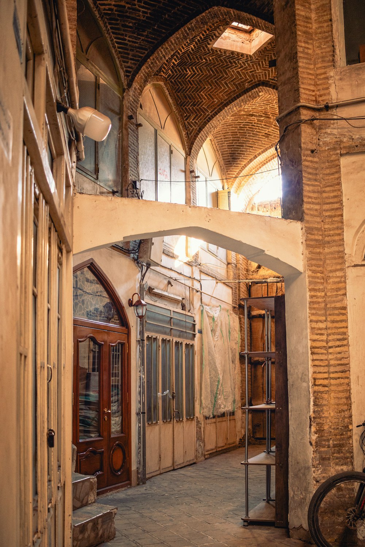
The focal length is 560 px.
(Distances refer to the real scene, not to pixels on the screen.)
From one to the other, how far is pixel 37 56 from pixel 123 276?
586cm

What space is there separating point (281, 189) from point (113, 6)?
490 centimetres

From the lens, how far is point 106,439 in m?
8.14

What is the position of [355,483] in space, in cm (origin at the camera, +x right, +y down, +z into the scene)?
(173, 210, 560)

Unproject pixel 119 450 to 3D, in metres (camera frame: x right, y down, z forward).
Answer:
(-0.96, 2.68, 8.49)

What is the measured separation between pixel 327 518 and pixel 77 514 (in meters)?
2.43

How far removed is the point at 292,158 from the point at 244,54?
6479 mm

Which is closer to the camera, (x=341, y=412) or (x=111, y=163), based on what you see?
(x=341, y=412)

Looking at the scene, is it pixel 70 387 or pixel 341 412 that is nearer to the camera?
pixel 70 387

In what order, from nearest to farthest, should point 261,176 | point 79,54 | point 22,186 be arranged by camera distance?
point 22,186, point 79,54, point 261,176

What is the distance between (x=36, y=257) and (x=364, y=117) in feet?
14.2

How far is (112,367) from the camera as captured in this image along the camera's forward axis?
8570mm

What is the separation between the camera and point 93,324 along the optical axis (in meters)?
8.04

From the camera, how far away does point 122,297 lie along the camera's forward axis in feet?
29.1

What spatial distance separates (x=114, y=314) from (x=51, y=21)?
572 centimetres

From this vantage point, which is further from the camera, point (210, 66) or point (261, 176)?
point (261, 176)

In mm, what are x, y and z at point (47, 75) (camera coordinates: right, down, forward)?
(-824, -1210, 3420)

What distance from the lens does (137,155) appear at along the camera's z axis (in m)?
9.78

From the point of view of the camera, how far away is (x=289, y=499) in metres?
5.79

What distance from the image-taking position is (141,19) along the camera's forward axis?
960 cm

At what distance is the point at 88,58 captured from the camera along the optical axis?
28.4 feet

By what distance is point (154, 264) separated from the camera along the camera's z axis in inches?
393

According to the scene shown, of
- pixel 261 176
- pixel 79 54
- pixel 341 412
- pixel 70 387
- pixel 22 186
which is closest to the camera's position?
pixel 22 186
